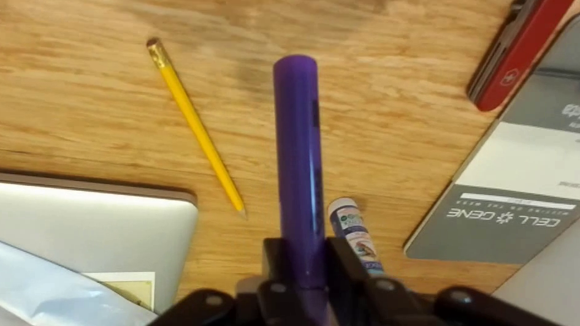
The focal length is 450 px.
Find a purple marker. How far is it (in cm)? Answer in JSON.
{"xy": [301, 209], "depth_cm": 16.7}
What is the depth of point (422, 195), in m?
0.34
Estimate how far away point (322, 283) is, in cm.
16.5
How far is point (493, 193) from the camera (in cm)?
33.9
